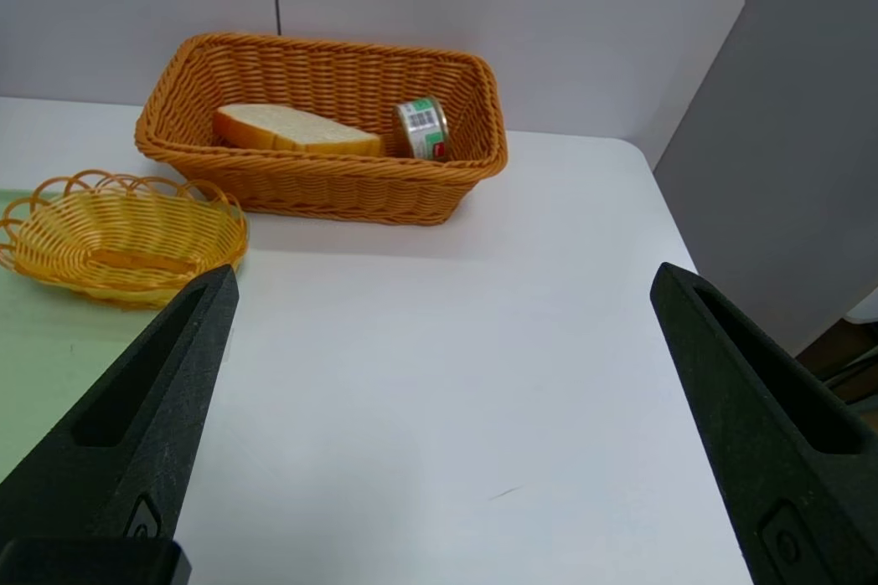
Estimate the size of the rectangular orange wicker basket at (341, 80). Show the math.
Actual size ≈ 29.2 cm
Edges: (141, 114), (505, 144)
Size in the image = √((505 - 141)² + (144 - 114)²) = 365 px
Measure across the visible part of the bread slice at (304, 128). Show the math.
Actual size ≈ 13.8 cm
Edges: (214, 123), (369, 133)
Size in the image = √((369 - 214)² + (133 - 123)²) = 155 px
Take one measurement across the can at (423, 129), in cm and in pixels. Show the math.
Actual size ≈ 4.6 cm
Edges: (395, 132), (447, 127)
Size in the image = √((447 - 395)² + (132 - 127)²) = 52 px
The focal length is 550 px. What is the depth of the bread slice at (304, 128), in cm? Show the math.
Distance from the camera = focal length × actual size / size in the image = 550 × 13.8 / 155 = 49.0 cm
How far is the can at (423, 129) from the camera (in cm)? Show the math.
Distance from the camera = focal length × actual size / size in the image = 550 × 4.6 / 52 = 48.7 cm
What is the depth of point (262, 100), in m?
0.55
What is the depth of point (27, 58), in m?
0.55
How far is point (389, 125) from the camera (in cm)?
55.9
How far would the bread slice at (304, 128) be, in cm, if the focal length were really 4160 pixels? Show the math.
Distance from the camera = focal length × actual size / size in the image = 4160 × 13.8 / 155 = 370.4 cm
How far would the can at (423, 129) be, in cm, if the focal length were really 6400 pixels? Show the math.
Distance from the camera = focal length × actual size / size in the image = 6400 × 4.6 / 52 = 566.2 cm
